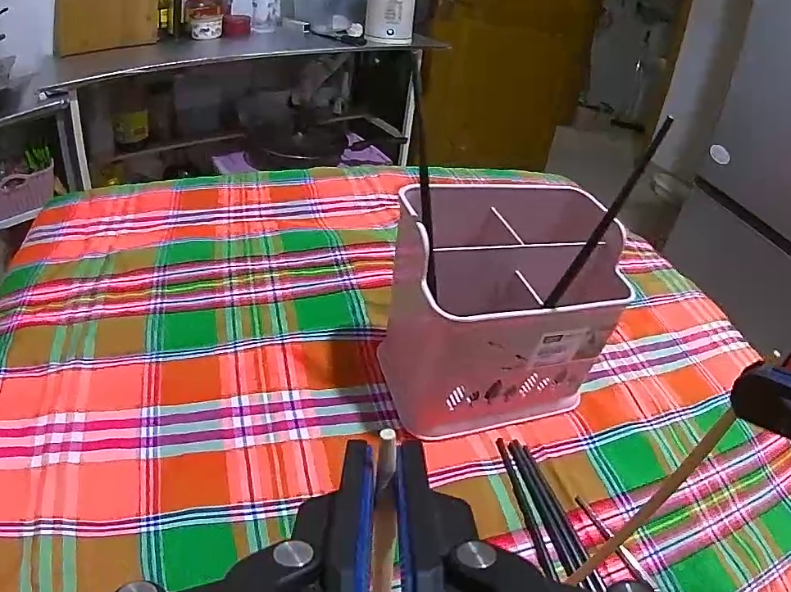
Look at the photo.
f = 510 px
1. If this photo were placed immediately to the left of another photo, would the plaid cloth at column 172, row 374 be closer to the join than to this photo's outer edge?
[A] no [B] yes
[A]
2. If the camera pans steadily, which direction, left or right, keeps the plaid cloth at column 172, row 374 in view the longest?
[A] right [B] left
[B]
